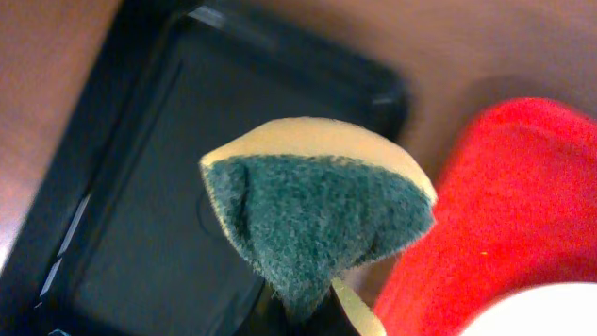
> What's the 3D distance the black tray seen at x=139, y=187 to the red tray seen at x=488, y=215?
Approximately 25.7 cm.
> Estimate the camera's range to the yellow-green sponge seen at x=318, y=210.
Approximately 6.5 cm.
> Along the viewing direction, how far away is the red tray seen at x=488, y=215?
Approximately 22.3 cm.
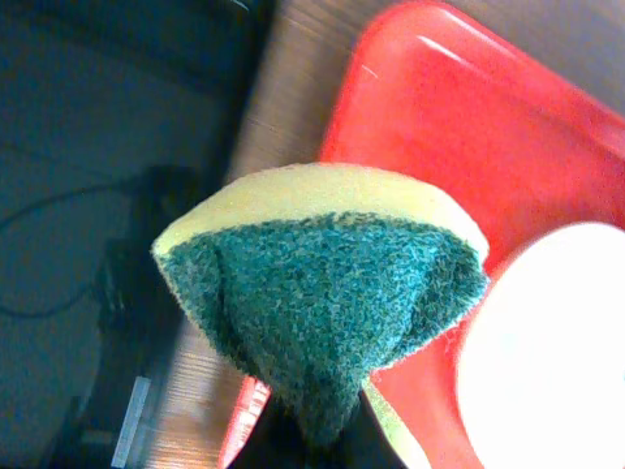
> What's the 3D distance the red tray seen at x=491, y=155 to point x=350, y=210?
Approximately 23.5 cm.
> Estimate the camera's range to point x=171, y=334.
Approximately 21.1 cm.
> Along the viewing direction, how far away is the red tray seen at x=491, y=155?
Approximately 26.6 cm.
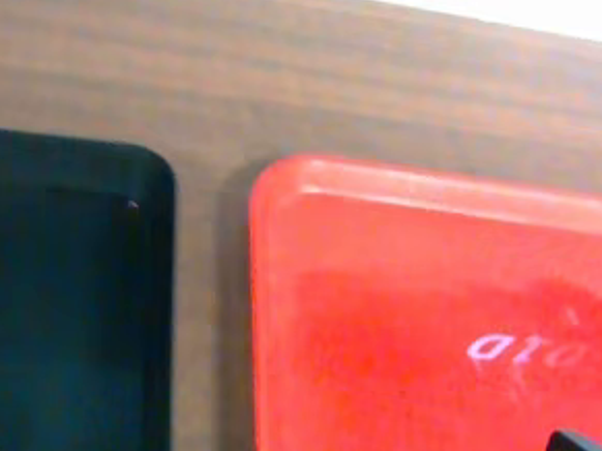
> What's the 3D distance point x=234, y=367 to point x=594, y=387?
Approximately 19.9 cm.
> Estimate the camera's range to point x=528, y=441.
Approximately 34.9 cm.
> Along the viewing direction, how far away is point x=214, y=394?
Approximately 31.4 cm.
